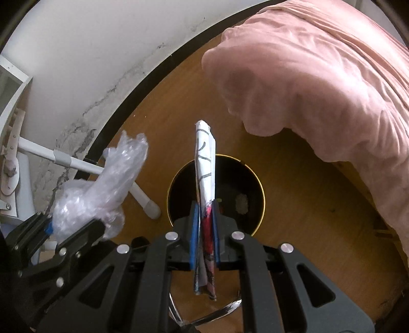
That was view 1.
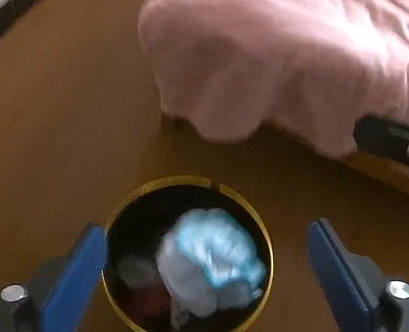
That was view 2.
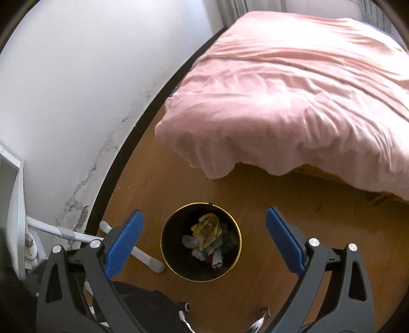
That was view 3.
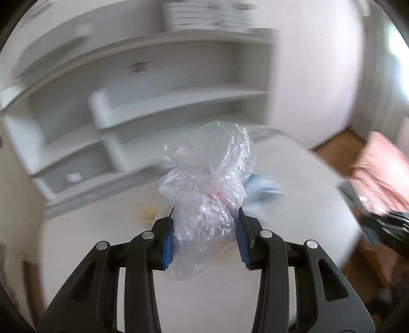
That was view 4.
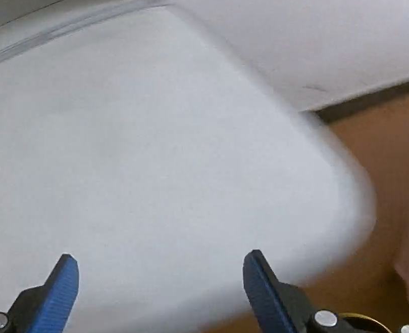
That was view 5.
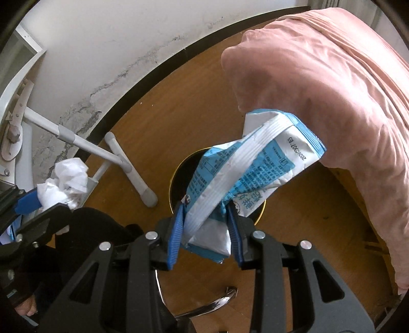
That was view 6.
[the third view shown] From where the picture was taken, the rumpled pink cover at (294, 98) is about 32.9 cm away.
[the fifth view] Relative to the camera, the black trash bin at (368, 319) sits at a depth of 47.5 cm.
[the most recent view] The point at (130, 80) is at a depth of 69.6 cm.
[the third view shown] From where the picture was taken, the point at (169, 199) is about 77.9 cm away.
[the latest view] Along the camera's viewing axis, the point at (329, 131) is 24.7 cm out.
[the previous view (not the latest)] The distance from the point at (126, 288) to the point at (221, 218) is 6.2 cm.
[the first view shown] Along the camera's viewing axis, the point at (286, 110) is 27.2 cm out.
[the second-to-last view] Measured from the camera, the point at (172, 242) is 15.9 cm away.
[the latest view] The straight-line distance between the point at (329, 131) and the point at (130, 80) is 90.9 cm.
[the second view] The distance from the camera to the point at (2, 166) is 67.2 cm.
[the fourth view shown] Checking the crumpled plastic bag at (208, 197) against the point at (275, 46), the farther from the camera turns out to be the point at (275, 46).
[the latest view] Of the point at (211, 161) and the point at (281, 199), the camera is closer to the point at (211, 161).
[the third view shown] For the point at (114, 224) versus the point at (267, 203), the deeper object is the point at (114, 224).
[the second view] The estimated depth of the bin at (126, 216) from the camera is 48.9 cm.
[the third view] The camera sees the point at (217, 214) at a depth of 49.6 cm.
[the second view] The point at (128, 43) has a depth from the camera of 90.2 cm.
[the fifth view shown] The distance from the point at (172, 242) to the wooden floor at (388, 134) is 124.2 cm.
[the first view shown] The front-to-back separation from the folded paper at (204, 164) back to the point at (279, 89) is 10.7 cm.
